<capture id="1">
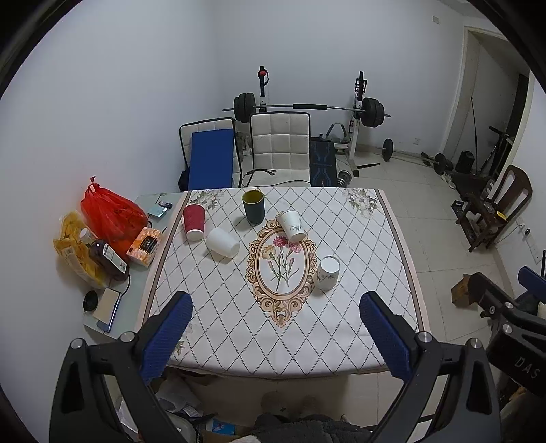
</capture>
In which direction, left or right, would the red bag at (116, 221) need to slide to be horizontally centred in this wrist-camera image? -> Right.
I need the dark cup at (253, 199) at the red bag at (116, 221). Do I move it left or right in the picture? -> Left.
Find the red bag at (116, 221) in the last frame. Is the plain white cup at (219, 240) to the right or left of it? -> Right.
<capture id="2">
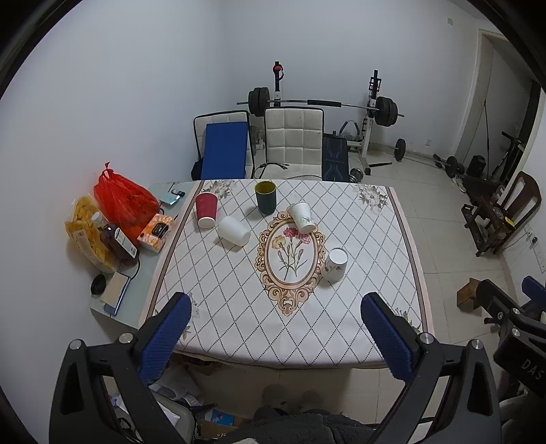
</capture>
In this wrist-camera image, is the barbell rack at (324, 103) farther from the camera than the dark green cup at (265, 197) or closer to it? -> Farther.
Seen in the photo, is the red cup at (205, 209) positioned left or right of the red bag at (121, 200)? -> Right.
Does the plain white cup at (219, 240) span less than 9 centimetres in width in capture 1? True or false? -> True.
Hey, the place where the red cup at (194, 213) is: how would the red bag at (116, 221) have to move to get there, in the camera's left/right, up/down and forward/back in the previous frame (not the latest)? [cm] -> Right: 31.0 centimetres, up: 2.6 centimetres, forward: 9.6 centimetres.
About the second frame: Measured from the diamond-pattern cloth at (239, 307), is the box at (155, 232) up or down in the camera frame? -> Up.
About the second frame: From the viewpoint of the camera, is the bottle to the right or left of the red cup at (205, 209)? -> Left.
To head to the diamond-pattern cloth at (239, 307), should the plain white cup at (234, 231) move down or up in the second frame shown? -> Down.
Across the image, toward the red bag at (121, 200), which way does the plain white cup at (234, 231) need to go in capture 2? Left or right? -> Left.
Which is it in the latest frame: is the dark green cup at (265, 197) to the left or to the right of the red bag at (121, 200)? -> Right.
